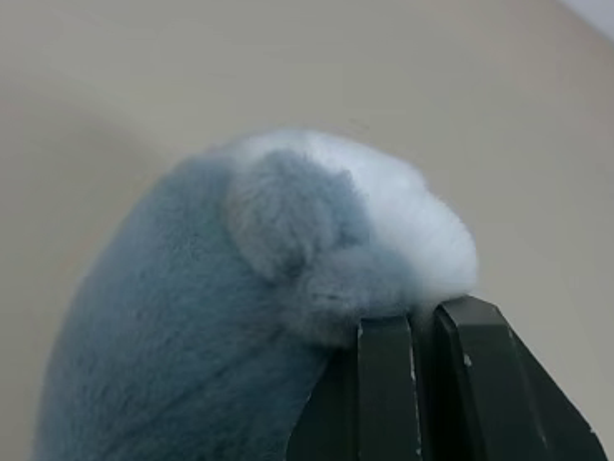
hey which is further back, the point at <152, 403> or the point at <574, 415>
The more distant is the point at <152, 403>.
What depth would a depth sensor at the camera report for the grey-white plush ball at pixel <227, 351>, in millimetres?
Roughly 87mm from the viewpoint.
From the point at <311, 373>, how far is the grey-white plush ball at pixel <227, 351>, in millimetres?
I get 12mm.
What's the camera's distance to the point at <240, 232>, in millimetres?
The camera is 93mm from the point at <240, 232>.
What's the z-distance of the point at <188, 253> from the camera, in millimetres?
Estimated at 96mm.
